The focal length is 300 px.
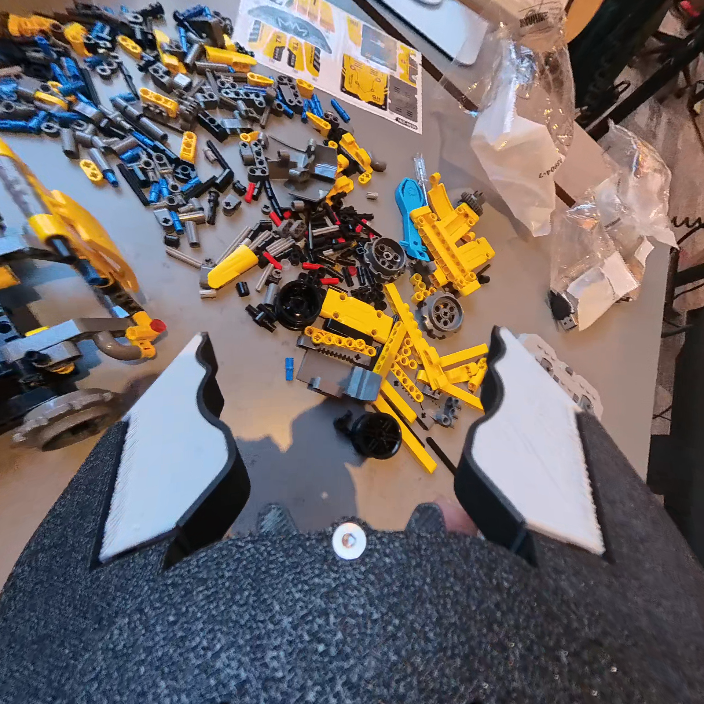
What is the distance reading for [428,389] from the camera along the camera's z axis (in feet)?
0.760

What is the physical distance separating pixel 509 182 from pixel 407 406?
0.260 meters

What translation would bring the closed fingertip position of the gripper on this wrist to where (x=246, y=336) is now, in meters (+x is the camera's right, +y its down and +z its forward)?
(-0.071, 0.003, 0.048)

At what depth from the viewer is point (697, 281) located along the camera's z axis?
1.857 metres

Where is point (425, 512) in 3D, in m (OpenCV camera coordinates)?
(0.015, 0.033, 0.061)

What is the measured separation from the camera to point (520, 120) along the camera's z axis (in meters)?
0.243

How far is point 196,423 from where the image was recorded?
0.259 ft

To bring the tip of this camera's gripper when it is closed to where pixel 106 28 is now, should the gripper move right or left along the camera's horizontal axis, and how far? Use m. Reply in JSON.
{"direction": "left", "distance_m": 0.176}

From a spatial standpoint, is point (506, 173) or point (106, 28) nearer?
point (106, 28)

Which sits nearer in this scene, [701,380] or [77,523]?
[77,523]

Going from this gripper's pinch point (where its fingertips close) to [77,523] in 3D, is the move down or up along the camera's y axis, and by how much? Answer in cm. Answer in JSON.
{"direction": "down", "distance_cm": 4.7}

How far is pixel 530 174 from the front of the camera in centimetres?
28.1

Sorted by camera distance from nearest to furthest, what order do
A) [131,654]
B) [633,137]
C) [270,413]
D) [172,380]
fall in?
[131,654]
[172,380]
[270,413]
[633,137]

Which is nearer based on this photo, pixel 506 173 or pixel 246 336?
pixel 246 336

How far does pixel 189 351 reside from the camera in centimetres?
10.9

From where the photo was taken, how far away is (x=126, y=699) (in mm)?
36

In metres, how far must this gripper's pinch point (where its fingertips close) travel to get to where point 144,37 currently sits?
0.279

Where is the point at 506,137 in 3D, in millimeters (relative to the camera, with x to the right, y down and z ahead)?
(124, -172, 237)

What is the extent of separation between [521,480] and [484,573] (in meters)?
0.026

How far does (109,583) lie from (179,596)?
1.5cm

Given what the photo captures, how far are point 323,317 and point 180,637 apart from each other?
192mm

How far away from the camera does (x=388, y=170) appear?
0.935 ft

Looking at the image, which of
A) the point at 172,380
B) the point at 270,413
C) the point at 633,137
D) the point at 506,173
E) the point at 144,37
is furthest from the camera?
the point at 633,137

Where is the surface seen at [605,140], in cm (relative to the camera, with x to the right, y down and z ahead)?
(30.6, -25.5, 35.7)

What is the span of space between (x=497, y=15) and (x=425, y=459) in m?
0.437

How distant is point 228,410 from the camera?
18.6 centimetres

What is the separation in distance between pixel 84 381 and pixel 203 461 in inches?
5.86
